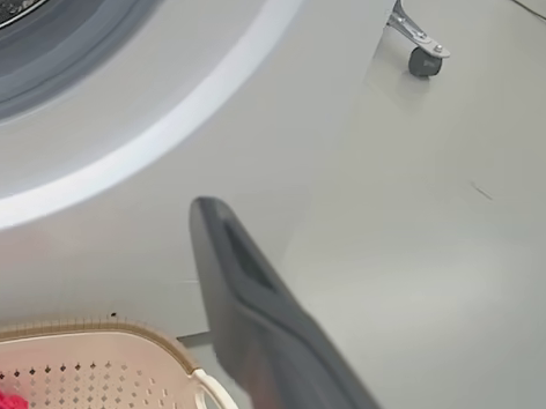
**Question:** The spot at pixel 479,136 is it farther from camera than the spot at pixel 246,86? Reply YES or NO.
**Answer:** YES.

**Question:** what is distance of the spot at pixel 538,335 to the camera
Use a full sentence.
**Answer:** The spot at pixel 538,335 is at a depth of 71.2 cm.

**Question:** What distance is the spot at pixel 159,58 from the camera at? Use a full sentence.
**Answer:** Looking through the camera, the spot at pixel 159,58 is about 31.1 cm away.

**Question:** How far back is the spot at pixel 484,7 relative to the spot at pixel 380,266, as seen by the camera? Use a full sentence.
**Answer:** The depth gap between the spot at pixel 380,266 and the farther spot at pixel 484,7 is 62.0 cm.

